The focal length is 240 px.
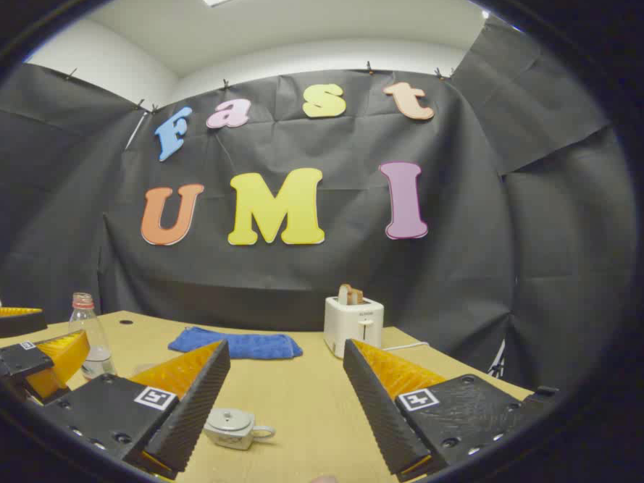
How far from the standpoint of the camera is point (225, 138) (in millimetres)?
863

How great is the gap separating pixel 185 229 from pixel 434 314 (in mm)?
989

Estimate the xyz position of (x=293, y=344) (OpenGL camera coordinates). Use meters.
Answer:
(-0.072, -0.332, -0.592)

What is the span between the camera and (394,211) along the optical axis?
725 mm

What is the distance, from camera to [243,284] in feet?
2.43

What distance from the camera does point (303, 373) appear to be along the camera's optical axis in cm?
43.1

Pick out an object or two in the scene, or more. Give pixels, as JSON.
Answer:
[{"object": "teapot", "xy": [234, 428]}]

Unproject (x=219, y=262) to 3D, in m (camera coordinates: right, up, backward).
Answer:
(-0.361, -0.086, -0.758)

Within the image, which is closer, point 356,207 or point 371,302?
point 371,302

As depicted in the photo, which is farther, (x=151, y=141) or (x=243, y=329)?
(x=151, y=141)

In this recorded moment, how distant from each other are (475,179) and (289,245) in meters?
0.75

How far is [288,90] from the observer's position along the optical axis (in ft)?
2.98

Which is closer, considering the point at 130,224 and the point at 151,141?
the point at 130,224

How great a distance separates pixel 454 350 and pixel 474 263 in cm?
34.4

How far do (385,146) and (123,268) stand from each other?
4.145 feet

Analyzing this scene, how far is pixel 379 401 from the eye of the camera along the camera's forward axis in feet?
0.25

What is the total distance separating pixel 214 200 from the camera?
2.664 ft

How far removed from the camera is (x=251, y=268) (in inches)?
29.73
